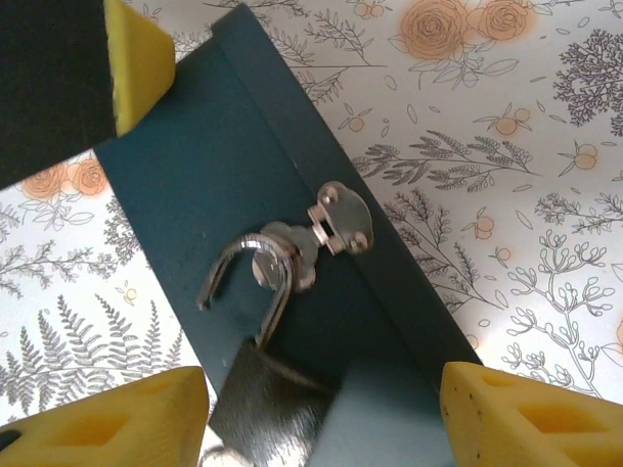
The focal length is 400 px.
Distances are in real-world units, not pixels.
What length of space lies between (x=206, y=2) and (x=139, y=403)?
287 millimetres

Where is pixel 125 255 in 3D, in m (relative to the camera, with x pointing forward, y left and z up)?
(0.277, 0.128, -0.016)

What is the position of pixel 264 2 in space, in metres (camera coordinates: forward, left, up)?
(0.271, 0.032, 0.158)

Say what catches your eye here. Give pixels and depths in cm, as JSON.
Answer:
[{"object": "small silver hasp", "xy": [341, 219], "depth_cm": 11.7}, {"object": "padlock", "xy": [269, 400], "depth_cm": 11.5}]

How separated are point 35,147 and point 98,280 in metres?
0.207

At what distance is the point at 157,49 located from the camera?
0.118 meters

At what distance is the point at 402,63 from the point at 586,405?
22.7cm

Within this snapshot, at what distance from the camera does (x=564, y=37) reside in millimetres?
231

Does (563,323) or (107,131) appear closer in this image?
(107,131)

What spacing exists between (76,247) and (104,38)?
8.95 inches

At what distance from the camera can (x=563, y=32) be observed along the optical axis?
0.232m

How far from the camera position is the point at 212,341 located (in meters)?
0.128

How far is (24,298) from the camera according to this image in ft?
0.952

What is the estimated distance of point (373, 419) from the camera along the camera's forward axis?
115mm

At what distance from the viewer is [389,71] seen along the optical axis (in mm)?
250

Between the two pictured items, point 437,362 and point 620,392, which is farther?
point 620,392

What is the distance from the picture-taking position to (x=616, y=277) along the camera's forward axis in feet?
0.710

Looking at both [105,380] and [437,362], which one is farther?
[105,380]
